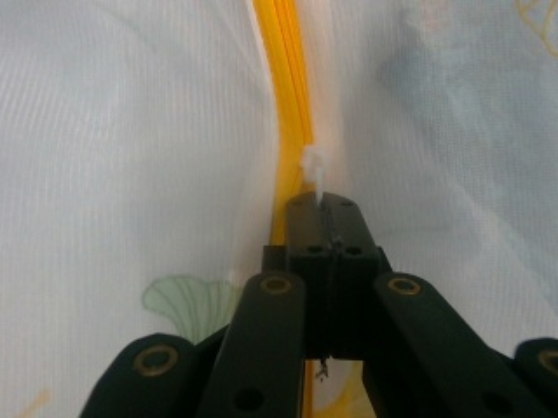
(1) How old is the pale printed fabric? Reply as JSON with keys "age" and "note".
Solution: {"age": null, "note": "can't tell the fabric's age from a photo"}
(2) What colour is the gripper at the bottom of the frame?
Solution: Black
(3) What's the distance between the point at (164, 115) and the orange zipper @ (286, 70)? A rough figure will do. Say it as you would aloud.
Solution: Four centimetres
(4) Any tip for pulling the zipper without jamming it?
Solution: Pull gently along its line, keeping fabric clear.
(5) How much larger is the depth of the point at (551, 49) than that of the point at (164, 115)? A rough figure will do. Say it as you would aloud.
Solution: Five centimetres
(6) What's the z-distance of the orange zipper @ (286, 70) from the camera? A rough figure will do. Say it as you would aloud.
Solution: Twelve centimetres
